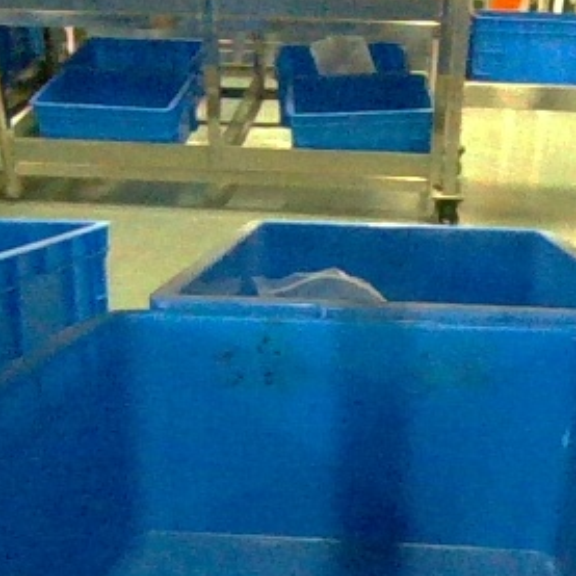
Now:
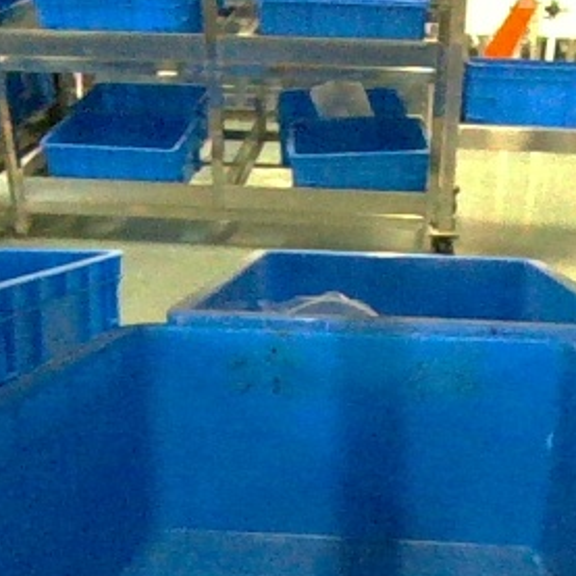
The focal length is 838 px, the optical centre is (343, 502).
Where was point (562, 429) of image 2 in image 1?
out of view
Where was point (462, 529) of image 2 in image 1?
[470, 531]
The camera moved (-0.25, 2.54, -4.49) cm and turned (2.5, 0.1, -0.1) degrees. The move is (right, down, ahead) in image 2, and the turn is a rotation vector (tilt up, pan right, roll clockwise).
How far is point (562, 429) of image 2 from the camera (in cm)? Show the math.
Same point in image 1: out of view, so can't triangulate
Depth: about 55.9 cm
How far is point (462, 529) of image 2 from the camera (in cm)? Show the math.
Same point in image 1: (470, 531)
Lens distortion: small
Without the rotation = (470, 531) rotated by (-2.5, -0.1, 0.1) degrees = (469, 568)
Shift in y = 568 - 529 = 39 px
Pixels from centre = 568 - 502 = 66 px
Depth = (focal length * move down - pixels from centre * move ahead) / shift = (838 * 2.54 - 66 * (-4.49)) / 39 = (2128.52 - (-296.34)) / 39 = 2424.86 / 39 = 62.2 cm
